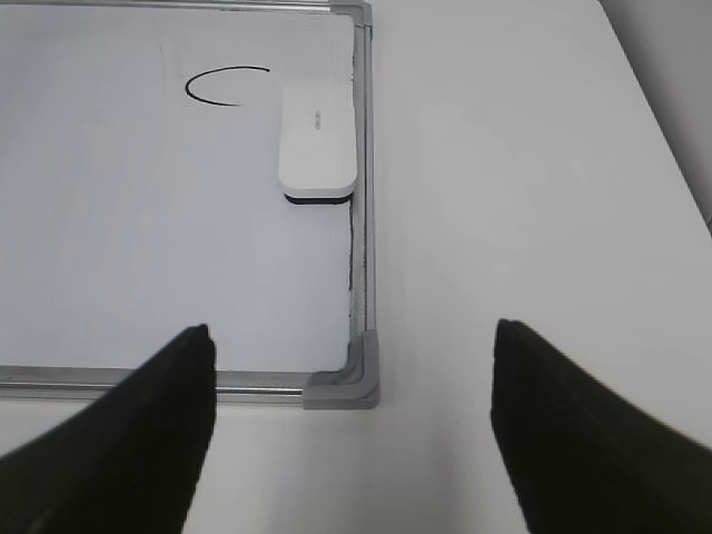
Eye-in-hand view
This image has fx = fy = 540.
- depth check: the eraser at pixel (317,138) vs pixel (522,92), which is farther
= pixel (522,92)
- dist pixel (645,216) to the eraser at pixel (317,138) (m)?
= 0.279
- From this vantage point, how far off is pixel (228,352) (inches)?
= 14.0
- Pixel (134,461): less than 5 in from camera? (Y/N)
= Y
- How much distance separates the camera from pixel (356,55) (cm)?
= 56.0
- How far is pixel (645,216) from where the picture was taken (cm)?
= 45.0
